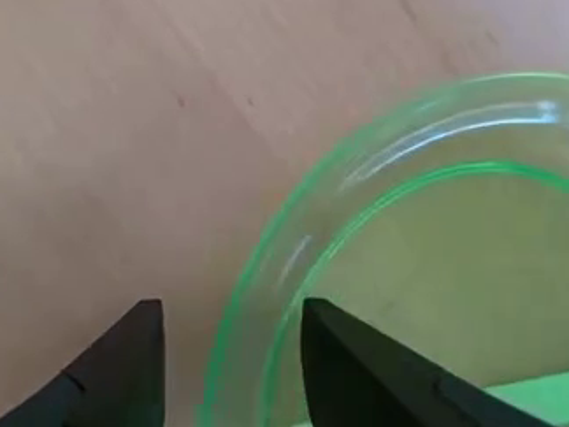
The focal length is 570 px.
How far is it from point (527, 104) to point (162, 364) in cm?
11.2

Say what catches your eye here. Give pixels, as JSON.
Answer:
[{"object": "small clear green plate", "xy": [492, 313]}]

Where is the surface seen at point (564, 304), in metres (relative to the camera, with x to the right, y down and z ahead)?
(0.066, 0.022, 0.151)

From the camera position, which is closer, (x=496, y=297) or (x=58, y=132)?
(x=58, y=132)

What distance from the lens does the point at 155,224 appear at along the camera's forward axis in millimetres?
111

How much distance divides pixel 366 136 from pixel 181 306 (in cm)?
5.6

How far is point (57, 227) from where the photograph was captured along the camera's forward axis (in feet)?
0.34

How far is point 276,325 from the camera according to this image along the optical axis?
0.12m

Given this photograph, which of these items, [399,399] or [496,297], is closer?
[399,399]

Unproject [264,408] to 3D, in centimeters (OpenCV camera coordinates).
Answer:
(-0.5, 4.1, 12.0)

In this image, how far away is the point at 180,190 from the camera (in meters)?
0.11

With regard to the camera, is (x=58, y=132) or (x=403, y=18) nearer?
(x=58, y=132)

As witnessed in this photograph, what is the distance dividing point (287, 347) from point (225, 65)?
0.200 feet

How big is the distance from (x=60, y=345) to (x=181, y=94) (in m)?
0.06

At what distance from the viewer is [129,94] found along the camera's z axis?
0.363ft

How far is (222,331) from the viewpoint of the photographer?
116 millimetres

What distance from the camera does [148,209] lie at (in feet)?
0.36

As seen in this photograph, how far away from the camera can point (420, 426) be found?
0.217ft
